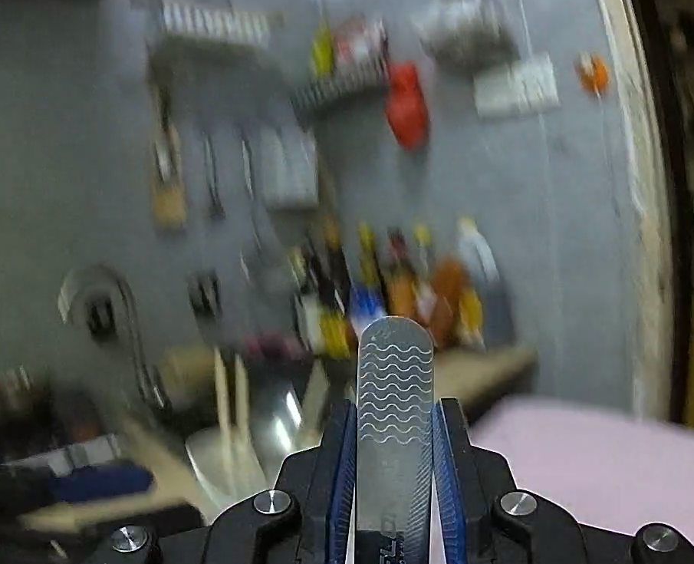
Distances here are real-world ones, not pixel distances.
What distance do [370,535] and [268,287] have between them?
984mm

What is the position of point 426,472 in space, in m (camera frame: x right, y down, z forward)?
(0.019, 0.048, 0.110)

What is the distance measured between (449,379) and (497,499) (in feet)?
2.336

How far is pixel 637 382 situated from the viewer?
72.7cm

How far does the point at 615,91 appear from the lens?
678 mm

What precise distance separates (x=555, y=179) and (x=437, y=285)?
11.82 inches

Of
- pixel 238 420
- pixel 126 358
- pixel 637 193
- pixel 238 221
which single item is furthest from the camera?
pixel 238 221

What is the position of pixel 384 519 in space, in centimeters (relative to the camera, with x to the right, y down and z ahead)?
(0.8, 5.7, 10.4)

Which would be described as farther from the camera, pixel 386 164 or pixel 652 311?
pixel 386 164

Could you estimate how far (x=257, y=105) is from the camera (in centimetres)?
106.1

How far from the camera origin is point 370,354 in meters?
0.133

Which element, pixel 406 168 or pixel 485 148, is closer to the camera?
pixel 485 148

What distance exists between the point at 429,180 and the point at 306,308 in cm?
38.2

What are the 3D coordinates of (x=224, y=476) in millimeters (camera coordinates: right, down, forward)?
(-85, 130, 293)

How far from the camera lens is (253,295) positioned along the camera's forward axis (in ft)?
3.475

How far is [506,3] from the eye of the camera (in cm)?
78.5

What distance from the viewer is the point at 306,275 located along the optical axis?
3.408 ft

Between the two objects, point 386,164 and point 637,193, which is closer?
point 637,193

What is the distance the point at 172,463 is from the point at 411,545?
542 millimetres

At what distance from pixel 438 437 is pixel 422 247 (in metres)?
0.918

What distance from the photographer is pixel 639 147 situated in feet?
2.216

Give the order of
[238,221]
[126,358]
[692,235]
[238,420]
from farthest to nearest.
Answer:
1. [692,235]
2. [238,221]
3. [126,358]
4. [238,420]

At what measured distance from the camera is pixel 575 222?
0.778m
